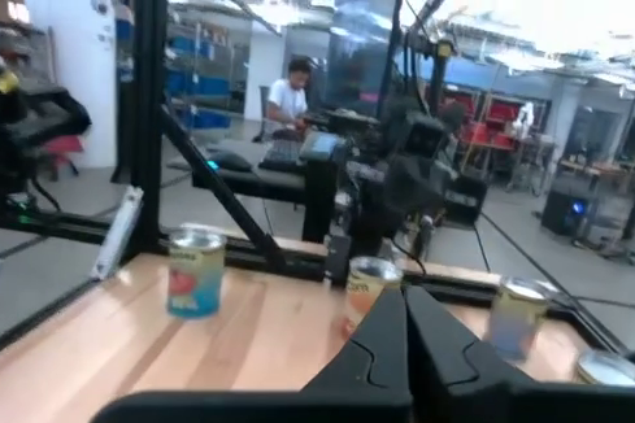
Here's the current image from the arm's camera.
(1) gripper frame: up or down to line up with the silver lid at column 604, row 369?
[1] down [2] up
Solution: 1
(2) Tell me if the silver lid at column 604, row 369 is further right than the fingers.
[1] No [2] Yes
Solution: 2
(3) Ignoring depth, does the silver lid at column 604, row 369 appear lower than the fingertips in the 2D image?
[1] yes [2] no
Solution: 1
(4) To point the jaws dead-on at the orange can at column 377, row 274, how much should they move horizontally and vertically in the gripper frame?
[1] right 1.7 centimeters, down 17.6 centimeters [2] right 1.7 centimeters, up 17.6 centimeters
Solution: 1
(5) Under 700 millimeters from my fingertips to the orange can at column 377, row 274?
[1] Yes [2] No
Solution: 1
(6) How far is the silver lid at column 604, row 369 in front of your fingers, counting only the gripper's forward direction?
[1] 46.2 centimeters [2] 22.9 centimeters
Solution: 2
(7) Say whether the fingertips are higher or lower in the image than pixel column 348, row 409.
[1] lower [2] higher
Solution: 2
